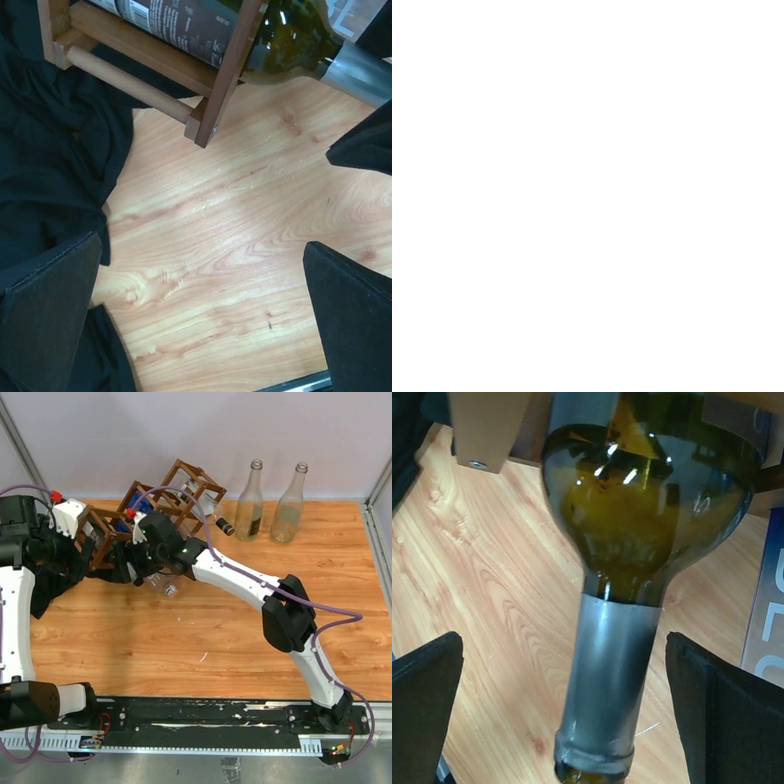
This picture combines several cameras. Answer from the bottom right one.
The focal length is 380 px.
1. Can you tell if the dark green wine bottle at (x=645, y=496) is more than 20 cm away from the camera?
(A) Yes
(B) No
(B)
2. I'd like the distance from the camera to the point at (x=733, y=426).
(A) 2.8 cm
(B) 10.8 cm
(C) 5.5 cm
(B)
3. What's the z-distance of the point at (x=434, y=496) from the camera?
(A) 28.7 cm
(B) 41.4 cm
(B)
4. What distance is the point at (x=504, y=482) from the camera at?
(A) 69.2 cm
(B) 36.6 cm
(B)
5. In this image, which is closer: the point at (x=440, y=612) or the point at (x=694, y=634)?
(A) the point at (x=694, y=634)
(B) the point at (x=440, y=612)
(A)
